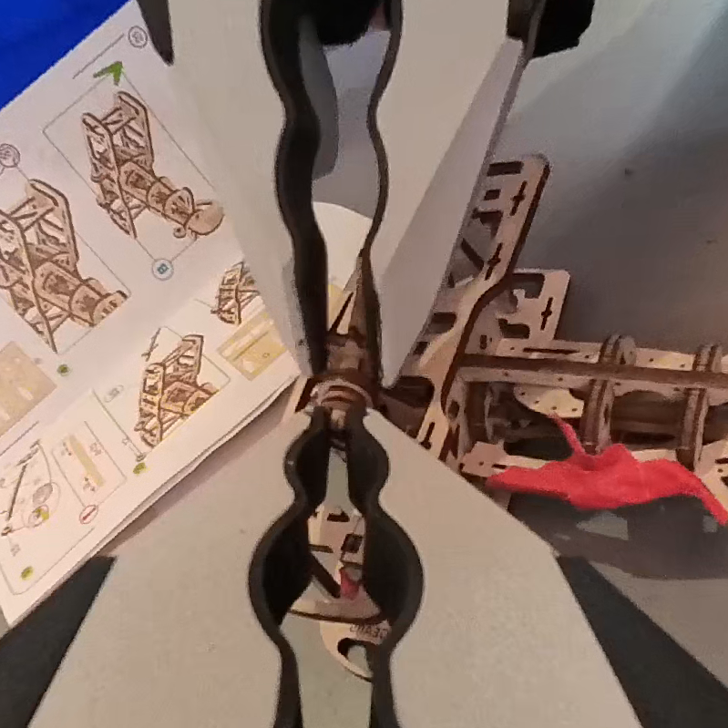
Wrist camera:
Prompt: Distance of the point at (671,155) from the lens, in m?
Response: About 0.249 m

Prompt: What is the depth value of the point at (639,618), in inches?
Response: About 3.3 in

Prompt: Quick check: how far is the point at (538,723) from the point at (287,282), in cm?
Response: About 10.0 cm

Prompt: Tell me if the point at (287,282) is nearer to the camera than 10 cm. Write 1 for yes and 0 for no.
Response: 0

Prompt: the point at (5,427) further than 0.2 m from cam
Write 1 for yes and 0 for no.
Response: 1

